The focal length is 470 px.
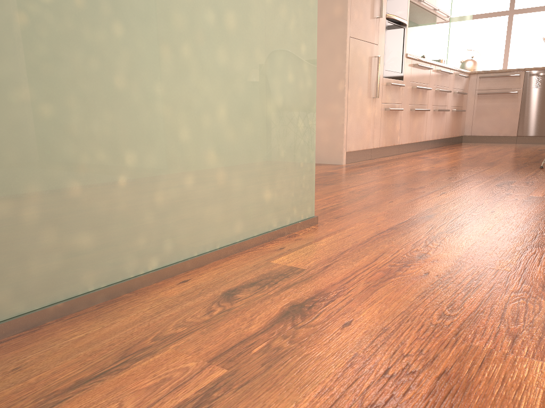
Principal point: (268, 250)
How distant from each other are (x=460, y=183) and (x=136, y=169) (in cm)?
203

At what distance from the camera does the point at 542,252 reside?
4.07ft

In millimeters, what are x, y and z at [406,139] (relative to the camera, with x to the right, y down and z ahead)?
(1332, -1070, 4557)

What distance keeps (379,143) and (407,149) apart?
2.53ft

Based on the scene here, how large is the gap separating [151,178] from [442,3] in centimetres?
603

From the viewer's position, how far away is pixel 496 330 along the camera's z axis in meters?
0.79

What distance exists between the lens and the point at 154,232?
1025mm

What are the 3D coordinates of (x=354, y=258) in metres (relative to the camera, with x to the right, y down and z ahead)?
(0.22, 0.02, 1.20)

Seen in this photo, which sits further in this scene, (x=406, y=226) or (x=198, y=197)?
(x=406, y=226)

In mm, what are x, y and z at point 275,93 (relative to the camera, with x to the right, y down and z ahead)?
(18, -435, 1309)

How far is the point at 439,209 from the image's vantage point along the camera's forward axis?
1819 mm

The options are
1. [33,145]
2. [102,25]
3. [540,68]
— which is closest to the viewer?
[33,145]

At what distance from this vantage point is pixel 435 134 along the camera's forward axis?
208 inches

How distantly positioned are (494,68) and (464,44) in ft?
8.71

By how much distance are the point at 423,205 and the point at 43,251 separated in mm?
1502

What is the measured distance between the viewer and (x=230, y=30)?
3.69 feet

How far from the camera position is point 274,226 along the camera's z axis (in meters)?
1.40

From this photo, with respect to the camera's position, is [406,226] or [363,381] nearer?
[363,381]

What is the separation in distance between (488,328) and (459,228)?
77 cm

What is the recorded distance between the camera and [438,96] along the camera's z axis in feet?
16.9

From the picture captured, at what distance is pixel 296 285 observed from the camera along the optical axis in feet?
3.33

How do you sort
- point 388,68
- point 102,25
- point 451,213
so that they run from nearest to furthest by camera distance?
1. point 102,25
2. point 451,213
3. point 388,68

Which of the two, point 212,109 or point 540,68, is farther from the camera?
point 540,68
